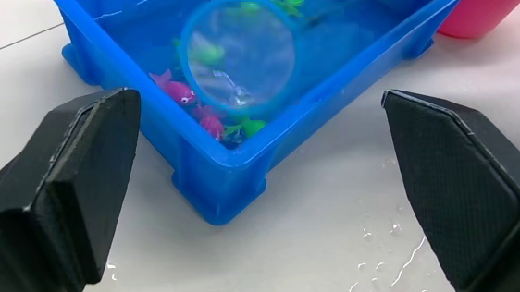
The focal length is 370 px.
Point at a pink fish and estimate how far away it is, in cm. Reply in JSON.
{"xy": [202, 113], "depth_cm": 24.5}
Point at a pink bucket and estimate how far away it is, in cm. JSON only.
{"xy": [488, 4], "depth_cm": 33.1}
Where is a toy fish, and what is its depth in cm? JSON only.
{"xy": [250, 125], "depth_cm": 24.8}
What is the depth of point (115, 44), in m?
0.198
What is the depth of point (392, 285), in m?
0.218
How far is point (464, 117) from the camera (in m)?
0.071
